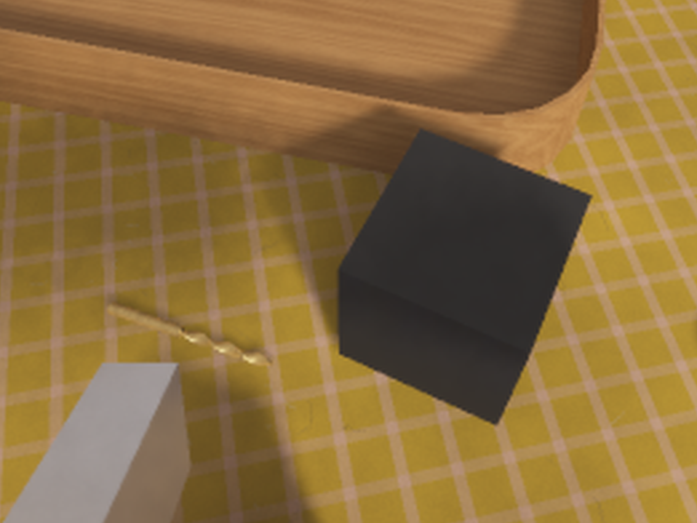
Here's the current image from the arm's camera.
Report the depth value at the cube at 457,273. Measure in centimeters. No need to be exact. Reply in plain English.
The distance from the camera to the cube at 457,273 is 19 cm.

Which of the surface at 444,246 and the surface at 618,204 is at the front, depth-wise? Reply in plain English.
Between the surface at 444,246 and the surface at 618,204, the one closer to the camera is the surface at 444,246.

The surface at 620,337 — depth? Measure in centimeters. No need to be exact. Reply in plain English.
The range from the camera to the surface at 620,337 is 23 cm.

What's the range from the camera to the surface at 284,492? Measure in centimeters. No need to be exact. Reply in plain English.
In this image, the depth of the surface at 284,492 is roughly 21 cm.

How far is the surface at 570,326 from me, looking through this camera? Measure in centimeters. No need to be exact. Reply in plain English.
The estimated depth of the surface at 570,326 from the camera is 24 cm.

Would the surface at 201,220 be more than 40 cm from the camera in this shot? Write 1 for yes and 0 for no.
0

